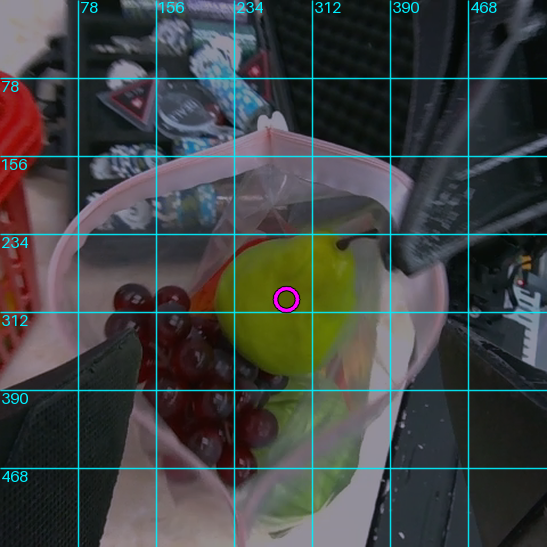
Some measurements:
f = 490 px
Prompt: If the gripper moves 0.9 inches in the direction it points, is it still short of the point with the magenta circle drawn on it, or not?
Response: Yes.

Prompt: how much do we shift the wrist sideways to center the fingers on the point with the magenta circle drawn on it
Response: Probably 0.1 inches left.

